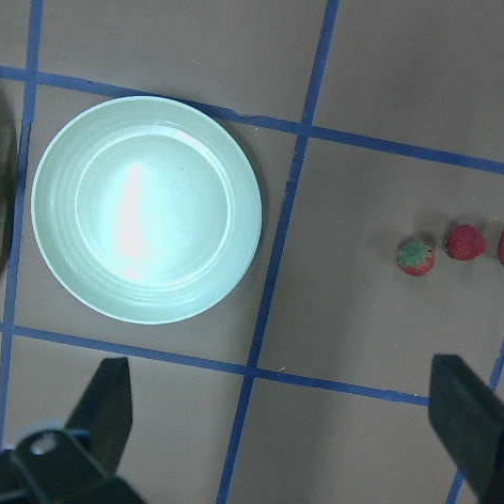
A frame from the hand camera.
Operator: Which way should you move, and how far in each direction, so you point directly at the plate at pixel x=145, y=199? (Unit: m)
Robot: left by 0.104 m, up by 0.021 m
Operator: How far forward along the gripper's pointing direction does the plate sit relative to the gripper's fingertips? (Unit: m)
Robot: 0.290 m
